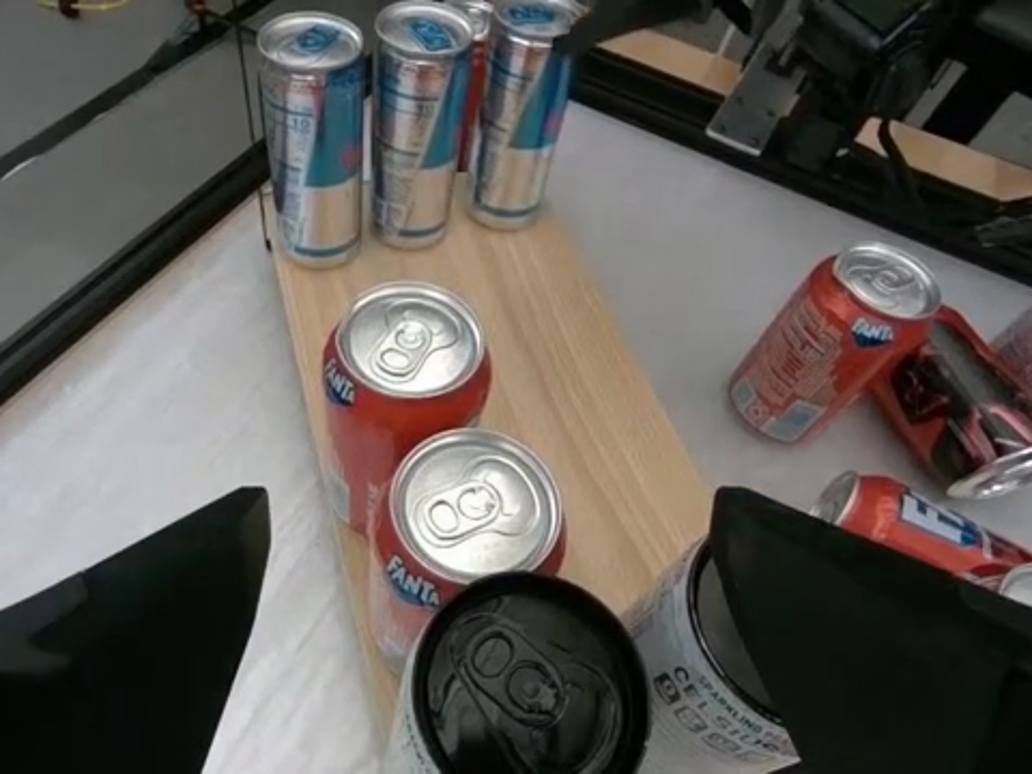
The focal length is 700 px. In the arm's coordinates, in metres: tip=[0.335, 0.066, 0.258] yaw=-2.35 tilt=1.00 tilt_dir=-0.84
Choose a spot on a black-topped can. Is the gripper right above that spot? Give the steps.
Black-topped can: at (523, 699)
Spot straight below the gripper: (437, 642)
Error right in the image ≈ 0.019 m
Error up in the image ≈ -0.012 m
Image right, in the arm's axes = (cos(yaw), sin(yaw)) = (cos(-2.35), sin(-2.35)) = (-0.703, -0.711)
Image up, in the arm's axes = (-sin(yaw), cos(yaw)) = (0.711, -0.703)
Move = error right × image right + error up × image up = 0.019 × (-0.703, -0.711) + (-0.012) × (0.711, -0.703) = (-0.022, -0.005) m
Target = tip + move = (0.335, 0.066) + (-0.022, -0.005) = (0.313, 0.061) m
Distance to move = √((-0.022)² + (-0.005)²) = 0.023 m
Lined up (within 0.02 m)? 0.023 ≥ 0.02, so no
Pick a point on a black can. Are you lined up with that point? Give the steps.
Black can: at (977, 428)
Spot straight below the gripper: (437, 642)
Error right in the image ≈ 0.332 m
Error up in the image ≈ 0.175 m
Image right, in the arm's axes = (cos(yaw), sin(yaw)) = (cos(-2.35), sin(-2.35)) = (-0.703, -0.711)
Image up, in the arm's axes = (-sin(yaw), cos(yaw)) = (0.711, -0.703)
Move = error right × image right + error up × image up = 0.332 × (-0.703, -0.711) + 0.175 × (0.711, -0.703) = (-0.109, -0.359) m
Target = tip + move = (0.335, 0.066) + (-0.109, -0.359) = (0.226, -0.293) m
Distance to move = √((-0.109)² + (-0.359)²) = 0.375 m
Lined up (within 0.02 m)? 0.375 ≥ 0.02, so no
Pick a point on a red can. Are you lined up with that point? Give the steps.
Red can: at (852, 323)
Spot straight below the gripper: (437, 642)
Error right in the image ≈ 0.228 m
Error up in the image ≈ 0.194 m
Image right, in the arm's axes = (cos(yaw), sin(yaw)) = (cos(-2.35), sin(-2.35)) = (-0.703, -0.711)
Image up, in the arm's axes = (-sin(yaw), cos(yaw)) = (0.711, -0.703)
Move = error right × image right + error up × image up = 0.228 × (-0.703, -0.711) + 0.194 × (0.711, -0.703) = (-0.022, -0.298) m
Target = tip + move = (0.335, 0.066) + (-0.022, -0.298) = (0.313, -0.232) m
Distance to move = √((-0.022)² + (-0.298)²) = 0.299 m
Lined up (within 0.02 m)? 0.299 ≥ 0.02, so no
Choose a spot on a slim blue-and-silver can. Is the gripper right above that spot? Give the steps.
Slim blue-and-silver can: at (312, 74)
Spot straight below the gripper: (437, 642)
Error right in the image ≈ -0.056 m
Error up in the image ≈ 0.270 m
Image right, in the arm's axes = (cos(yaw), sin(yaw)) = (cos(-2.35), sin(-2.35)) = (-0.703, -0.711)
Image up, in the arm's axes = (-sin(yaw), cos(yaw)) = (0.711, -0.703)
Move = error right × image right + error up × image up = -0.056 × (-0.703, -0.711) + 0.270 × (0.711, -0.703) = (0.231, -0.150) m
Target = tip + move = (0.335, 0.066) + (0.231, -0.150) = (0.566, -0.084) m
Distance to move = √(0.231² + (-0.150)²) = 0.275 m
Lined up (within 0.02 m)? 0.275 ≥ 0.02, so no
